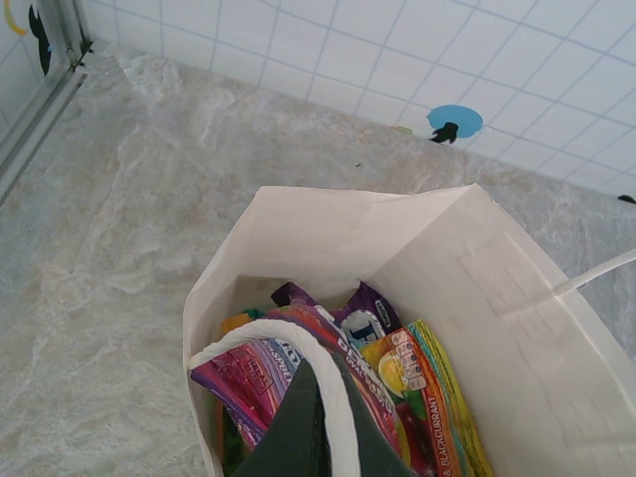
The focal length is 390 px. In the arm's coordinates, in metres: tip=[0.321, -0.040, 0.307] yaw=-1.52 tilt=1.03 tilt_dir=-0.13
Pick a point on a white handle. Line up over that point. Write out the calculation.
White handle: at (339, 416)
Spot straight below the gripper: (224, 439)
Offset right in the picture ≈ -0.006 m (measured parallel to the ground, though from here the point appears right of the landing spot)
Offset up in the picture ≈ -0.012 m (measured parallel to the ground, though from here the point appears above the landing spot)
Picture right, in the arm's axes = (cos(yaw), sin(yaw)) = (cos(-1.52), sin(-1.52)) = (0.051, -0.999)
Picture up, in the arm's axes = (-sin(yaw), cos(yaw)) = (0.999, 0.051)
Move = offset right × picture right + offset up × picture up = -0.006 × (0.051, -0.999) + (-0.012) × (0.999, 0.051) = (-0.012, 0.005) m
Goal = tip + move = (0.321, -0.040) + (-0.012, 0.005) = (0.309, -0.035) m
Distance to move = √((-0.012)² + 0.005²) = 0.013 m
Lined up before moving (within 0.02 m)? 0.013 < 0.02, so yes
